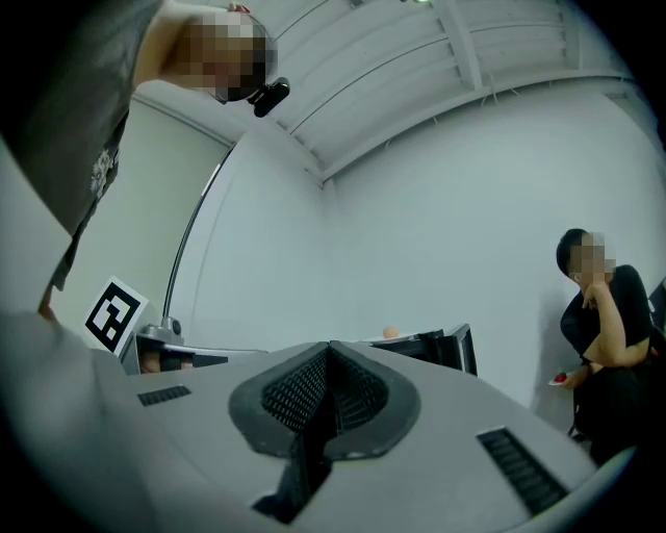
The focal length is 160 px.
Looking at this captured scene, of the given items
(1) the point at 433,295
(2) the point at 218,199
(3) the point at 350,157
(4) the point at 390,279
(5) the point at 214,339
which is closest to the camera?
(5) the point at 214,339

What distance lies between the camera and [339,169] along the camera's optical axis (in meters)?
1.591

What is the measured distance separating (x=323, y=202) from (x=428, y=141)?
119.5 cm

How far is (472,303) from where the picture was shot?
693 millimetres

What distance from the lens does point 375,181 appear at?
134.2cm

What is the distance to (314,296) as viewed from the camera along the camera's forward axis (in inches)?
42.08

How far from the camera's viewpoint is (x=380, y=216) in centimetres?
122.5

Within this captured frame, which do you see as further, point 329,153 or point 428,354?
point 329,153

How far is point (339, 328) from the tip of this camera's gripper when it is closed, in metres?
1.124

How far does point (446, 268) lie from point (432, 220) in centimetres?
34.7

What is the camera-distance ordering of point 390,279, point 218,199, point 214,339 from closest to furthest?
point 214,339 → point 218,199 → point 390,279

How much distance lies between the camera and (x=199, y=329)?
48.6 cm

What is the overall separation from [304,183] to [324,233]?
1.819ft

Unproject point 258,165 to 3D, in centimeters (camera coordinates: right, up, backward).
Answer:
(-57.2, 76.7, -102.2)

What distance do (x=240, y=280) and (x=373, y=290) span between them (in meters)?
0.854

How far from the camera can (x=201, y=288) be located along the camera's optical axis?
1.784 ft

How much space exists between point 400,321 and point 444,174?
112.2 cm

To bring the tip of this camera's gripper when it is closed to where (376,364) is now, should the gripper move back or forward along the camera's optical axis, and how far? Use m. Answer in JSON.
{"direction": "back", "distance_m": 0.033}

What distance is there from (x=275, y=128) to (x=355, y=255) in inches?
57.11

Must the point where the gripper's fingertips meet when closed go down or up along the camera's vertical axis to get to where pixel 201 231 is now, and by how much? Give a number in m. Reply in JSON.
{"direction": "up", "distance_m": 0.208}

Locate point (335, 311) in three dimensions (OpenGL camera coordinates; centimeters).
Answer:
(2.0, -36.5, -118.4)

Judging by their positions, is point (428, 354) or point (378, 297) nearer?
point (428, 354)

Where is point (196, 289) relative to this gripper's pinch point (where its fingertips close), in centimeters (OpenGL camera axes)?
(-55.8, -5.1, -41.7)

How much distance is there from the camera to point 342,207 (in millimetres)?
1511

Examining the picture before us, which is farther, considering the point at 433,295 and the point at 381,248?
the point at 381,248

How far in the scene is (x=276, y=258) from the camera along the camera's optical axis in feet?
3.012

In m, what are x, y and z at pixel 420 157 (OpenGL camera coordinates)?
(0.755, 0.920, -1.090)
